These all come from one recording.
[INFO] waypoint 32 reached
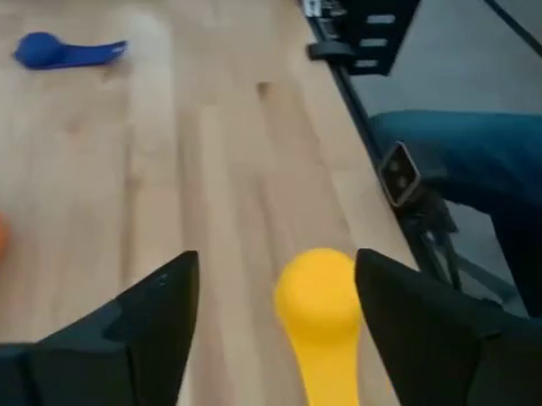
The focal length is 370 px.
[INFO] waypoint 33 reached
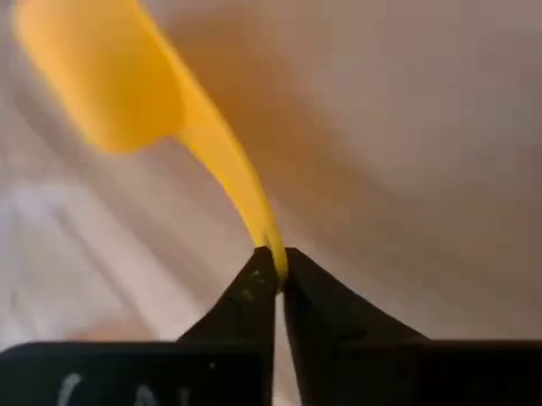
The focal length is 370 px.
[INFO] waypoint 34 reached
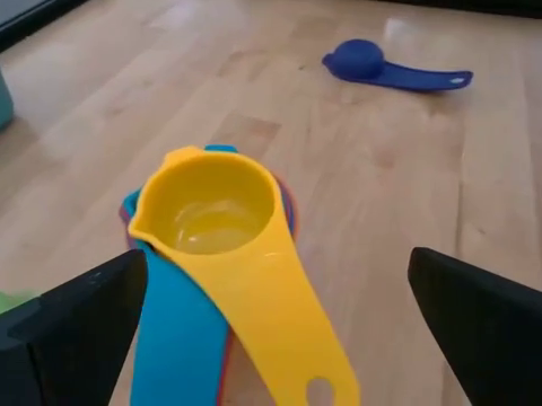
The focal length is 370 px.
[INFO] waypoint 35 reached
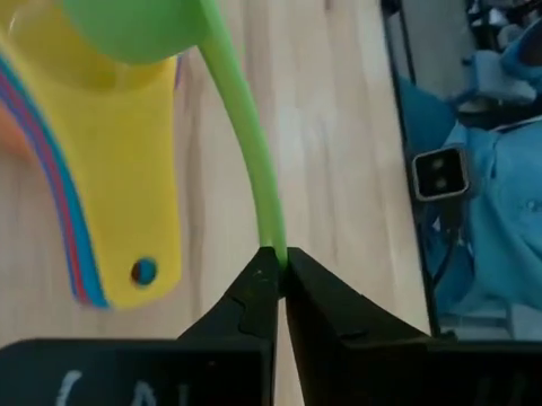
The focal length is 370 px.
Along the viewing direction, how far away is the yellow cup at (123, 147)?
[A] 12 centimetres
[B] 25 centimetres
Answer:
A
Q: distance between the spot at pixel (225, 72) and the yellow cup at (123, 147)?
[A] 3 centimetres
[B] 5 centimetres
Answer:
B
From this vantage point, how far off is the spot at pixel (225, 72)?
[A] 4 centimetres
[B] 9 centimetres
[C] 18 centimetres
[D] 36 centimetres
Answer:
B
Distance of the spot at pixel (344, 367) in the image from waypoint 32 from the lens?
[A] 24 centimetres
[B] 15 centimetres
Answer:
A
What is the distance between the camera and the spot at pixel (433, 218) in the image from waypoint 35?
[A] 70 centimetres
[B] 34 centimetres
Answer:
B
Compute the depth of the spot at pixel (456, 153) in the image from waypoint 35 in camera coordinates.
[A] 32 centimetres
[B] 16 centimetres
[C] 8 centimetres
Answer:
A
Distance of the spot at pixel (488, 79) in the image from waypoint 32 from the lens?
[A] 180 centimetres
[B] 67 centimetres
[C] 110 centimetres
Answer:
A
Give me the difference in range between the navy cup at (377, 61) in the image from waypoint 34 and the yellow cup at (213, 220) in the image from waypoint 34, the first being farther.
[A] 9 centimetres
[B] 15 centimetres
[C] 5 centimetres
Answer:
B
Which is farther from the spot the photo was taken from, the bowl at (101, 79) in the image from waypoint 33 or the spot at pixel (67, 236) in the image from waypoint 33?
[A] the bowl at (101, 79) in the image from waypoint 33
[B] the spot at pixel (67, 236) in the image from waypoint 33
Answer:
B
